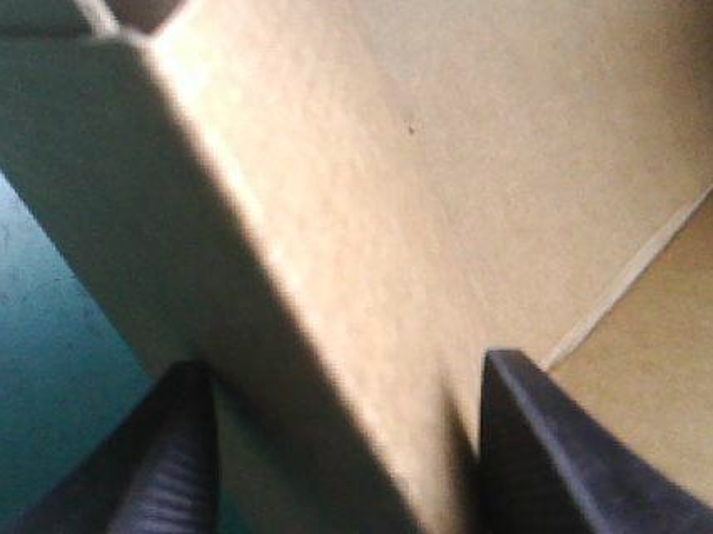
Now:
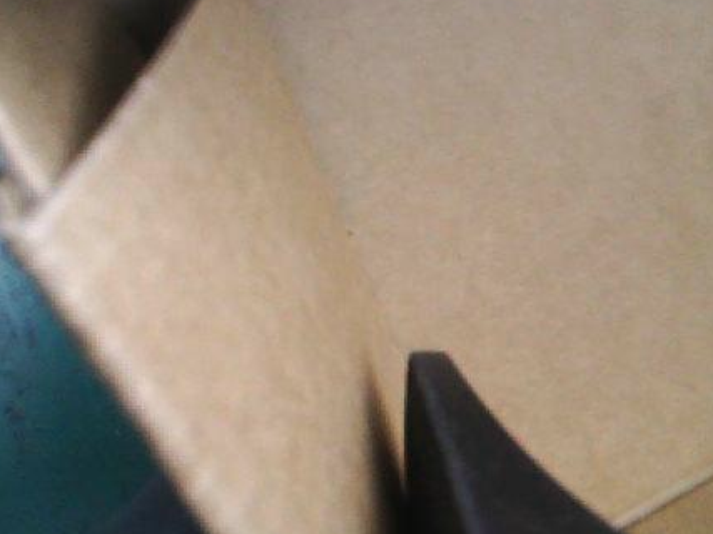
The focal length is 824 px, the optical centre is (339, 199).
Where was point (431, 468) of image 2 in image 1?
on the gripper
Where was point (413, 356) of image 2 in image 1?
on the gripper
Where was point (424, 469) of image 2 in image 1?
on the gripper
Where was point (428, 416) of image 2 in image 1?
on the gripper
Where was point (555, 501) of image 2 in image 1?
on the gripper
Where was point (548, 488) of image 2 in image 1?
on the gripper
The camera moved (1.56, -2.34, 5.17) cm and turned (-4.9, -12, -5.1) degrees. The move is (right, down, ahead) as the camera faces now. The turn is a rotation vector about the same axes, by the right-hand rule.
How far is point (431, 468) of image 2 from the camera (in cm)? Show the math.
Same point in image 1: it moves with the camera, so can't triangulate
Estimated depth ≈ 9.3 cm
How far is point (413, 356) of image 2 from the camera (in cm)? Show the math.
Same point in image 1: it moves with the camera, so can't triangulate
Estimated depth ≈ 11.6 cm
